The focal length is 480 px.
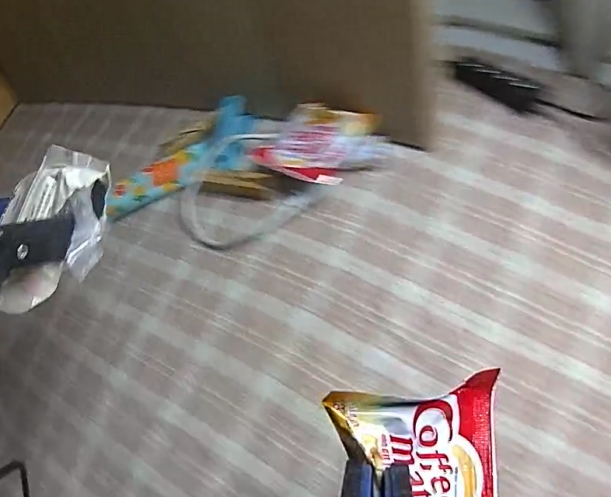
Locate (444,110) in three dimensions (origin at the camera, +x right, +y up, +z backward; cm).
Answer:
(8.1, 8.8, -27.9)

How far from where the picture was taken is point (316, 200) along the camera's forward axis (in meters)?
0.274

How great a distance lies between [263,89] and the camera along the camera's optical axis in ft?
0.989

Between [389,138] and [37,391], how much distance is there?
0.283 meters

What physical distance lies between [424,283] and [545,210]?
0.076 m

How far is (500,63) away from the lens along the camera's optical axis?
0.931 feet

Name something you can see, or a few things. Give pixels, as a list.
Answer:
- red-and-gold Coffee-mate sachet (448,463)

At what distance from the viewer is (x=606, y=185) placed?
0.724ft

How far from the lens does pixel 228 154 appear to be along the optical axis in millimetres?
310

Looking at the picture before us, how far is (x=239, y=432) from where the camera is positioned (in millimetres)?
223

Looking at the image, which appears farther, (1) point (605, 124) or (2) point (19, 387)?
(2) point (19, 387)

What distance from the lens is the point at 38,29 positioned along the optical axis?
1.203ft

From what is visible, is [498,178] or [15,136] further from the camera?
[15,136]

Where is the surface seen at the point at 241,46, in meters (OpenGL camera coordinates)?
(-0.043, 0.128, -0.281)

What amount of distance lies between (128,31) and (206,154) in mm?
124

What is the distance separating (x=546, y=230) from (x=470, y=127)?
8.1 cm

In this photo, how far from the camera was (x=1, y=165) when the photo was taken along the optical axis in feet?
1.458
